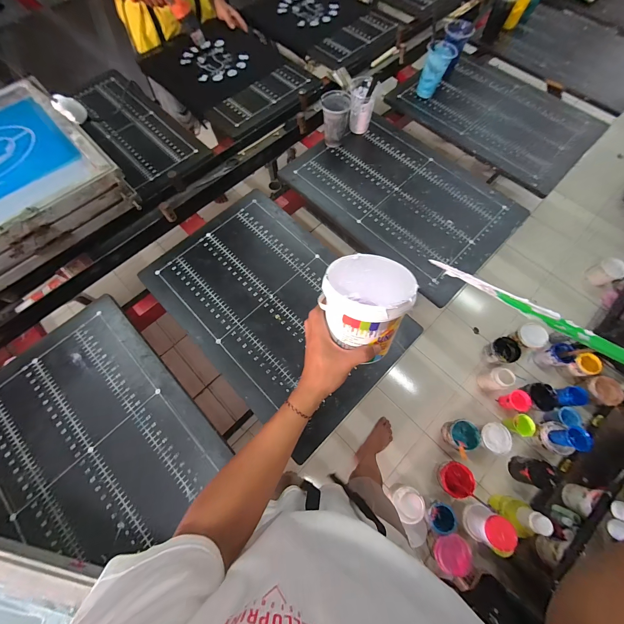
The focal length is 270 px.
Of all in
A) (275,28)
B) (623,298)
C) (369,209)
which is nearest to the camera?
(369,209)

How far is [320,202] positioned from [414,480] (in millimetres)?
1206

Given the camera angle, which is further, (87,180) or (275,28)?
(275,28)

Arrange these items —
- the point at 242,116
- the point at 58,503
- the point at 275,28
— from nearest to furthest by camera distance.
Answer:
the point at 58,503, the point at 242,116, the point at 275,28

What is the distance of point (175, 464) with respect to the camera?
1.758 ft

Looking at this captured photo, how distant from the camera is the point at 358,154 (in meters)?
0.833

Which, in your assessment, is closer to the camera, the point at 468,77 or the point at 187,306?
the point at 187,306

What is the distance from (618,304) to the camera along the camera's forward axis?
1300mm

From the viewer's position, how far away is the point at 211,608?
0.670ft

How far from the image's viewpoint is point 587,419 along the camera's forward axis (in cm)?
118.9

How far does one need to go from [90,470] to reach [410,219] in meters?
0.911

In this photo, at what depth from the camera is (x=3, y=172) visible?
665 mm

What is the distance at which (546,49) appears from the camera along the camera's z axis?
100.3 centimetres

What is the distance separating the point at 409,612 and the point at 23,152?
45.43 inches

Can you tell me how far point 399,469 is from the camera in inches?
48.38

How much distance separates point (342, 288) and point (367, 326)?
123 millimetres

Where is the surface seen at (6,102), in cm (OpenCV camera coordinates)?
(-85.9, -58.8, 77.3)

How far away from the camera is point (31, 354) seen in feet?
2.005

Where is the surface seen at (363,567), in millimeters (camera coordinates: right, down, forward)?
(60, 298, 320)

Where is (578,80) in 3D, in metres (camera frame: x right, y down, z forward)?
(0.974, -0.848, 1.006)

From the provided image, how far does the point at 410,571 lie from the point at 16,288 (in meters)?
0.932

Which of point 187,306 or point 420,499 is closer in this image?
point 187,306

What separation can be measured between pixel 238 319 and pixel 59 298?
436mm
